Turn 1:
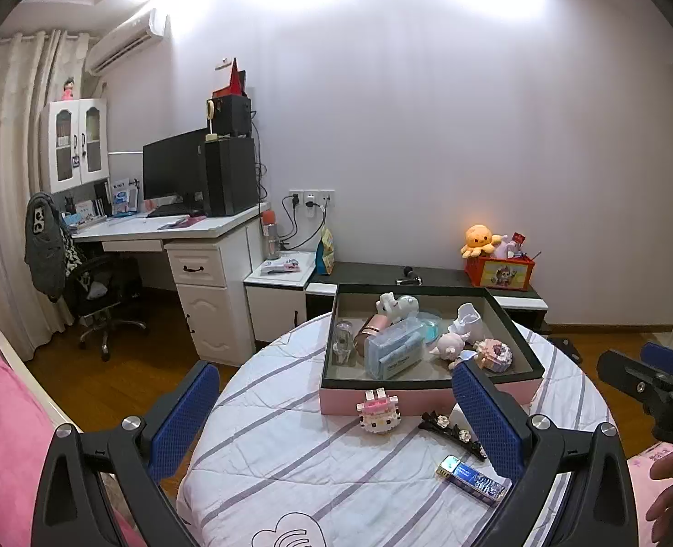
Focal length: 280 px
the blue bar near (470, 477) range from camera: 200mm
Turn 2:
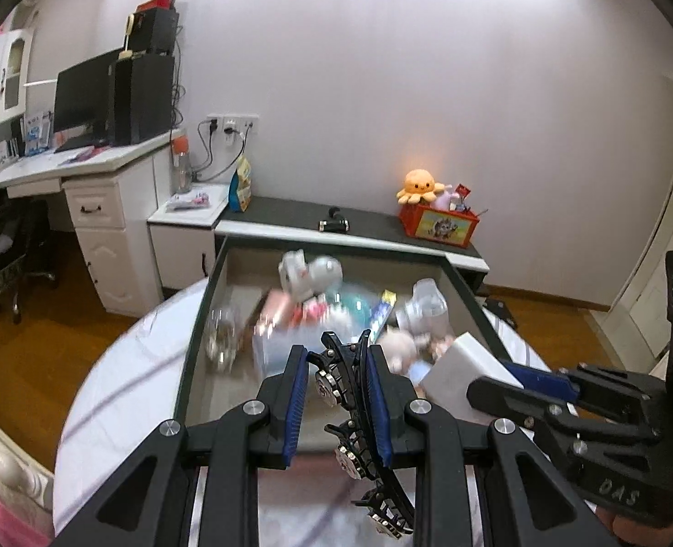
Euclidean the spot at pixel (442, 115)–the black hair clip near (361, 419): 1366mm
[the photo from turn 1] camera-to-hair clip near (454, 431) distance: 254mm
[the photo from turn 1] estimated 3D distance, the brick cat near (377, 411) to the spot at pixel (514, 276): 1284mm
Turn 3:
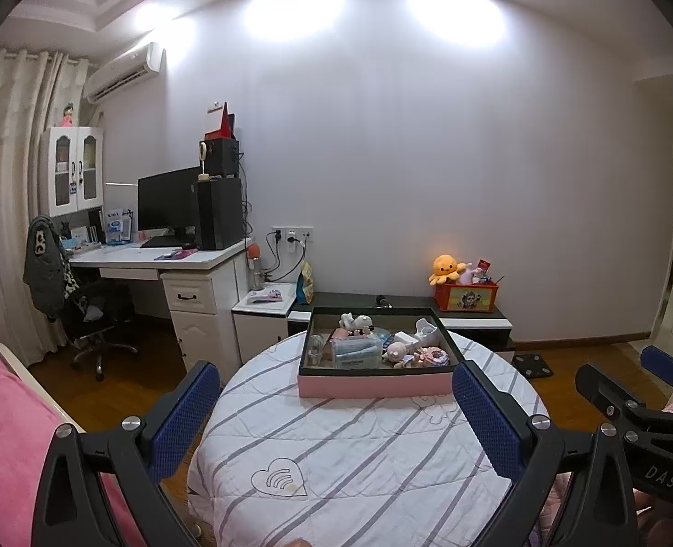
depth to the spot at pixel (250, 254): 1559mm
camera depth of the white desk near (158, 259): 1222mm
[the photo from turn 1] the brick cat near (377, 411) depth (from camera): 267mm
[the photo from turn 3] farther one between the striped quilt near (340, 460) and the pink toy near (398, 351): the pink toy
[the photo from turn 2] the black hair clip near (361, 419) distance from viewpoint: 102mm
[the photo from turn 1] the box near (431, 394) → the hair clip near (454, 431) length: 53mm
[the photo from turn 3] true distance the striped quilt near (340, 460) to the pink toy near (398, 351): 245mm
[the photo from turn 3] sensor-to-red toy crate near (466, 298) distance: 1419mm
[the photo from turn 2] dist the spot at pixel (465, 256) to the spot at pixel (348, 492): 1198mm
